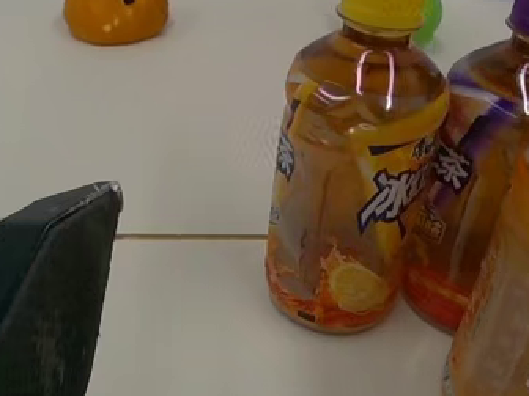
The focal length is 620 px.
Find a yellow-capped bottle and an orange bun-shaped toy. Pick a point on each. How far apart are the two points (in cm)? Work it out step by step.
Yellow-capped bottle: pixel (367, 98), depth ≈ 21.0 cm
Orange bun-shaped toy: pixel (112, 8), depth ≈ 48.2 cm
Difference in the image plane ≈ 18.4 cm
Depth difference = 48.2 - 21.0 = 27.2 cm
Distance = sqrt(difference in the image plane^2 + depth difference^2) = sqrt(18.4^2 + 27.2^2) = 32.8 cm
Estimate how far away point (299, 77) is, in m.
0.22
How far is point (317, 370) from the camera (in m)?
0.25
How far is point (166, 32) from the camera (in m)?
0.52
